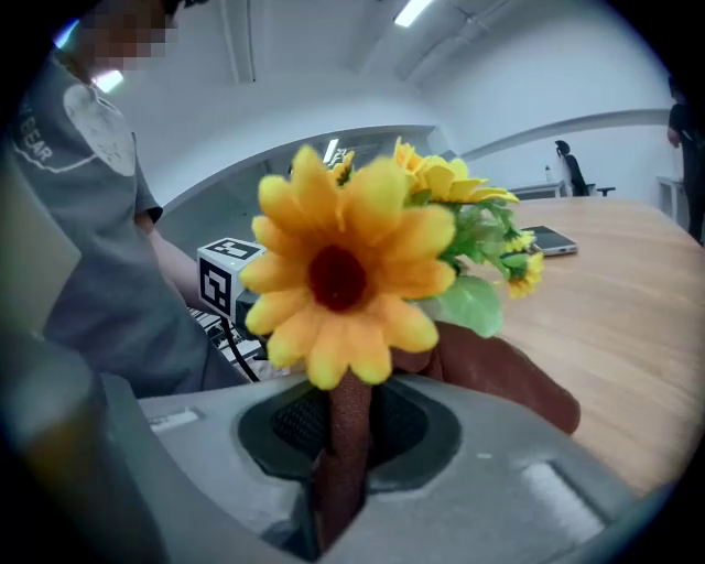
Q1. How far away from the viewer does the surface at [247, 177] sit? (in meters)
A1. 3.76 meters.

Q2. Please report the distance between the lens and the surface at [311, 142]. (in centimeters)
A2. 172 centimeters.

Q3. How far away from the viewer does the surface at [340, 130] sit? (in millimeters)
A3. 1685 millimeters.

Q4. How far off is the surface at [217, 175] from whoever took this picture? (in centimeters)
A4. 139 centimeters.

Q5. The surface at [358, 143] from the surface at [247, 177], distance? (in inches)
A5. 126 inches.

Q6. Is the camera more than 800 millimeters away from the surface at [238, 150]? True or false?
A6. True.

